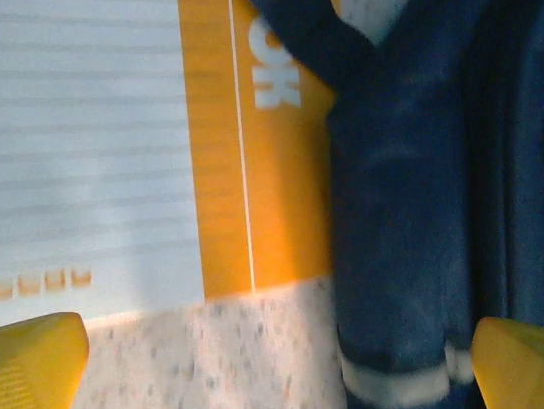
Input: So how far is the orange-and-white sheet at [104, 126] from the spot at pixel [234, 156]?
1. 2.0 cm
2. 4.3 cm
3. 9.2 cm
4. 19.7 cm
Output: 2.
Input: Compared with the spot at pixel [508, 115], is the spot at pixel [234, 156] closer to the camera?
1. No
2. Yes
Output: 1.
Input: Estimate how far from the lens the orange-and-white sheet at [104, 126] is.
1. 12.1 cm
2. 7.9 cm
Output: 1.
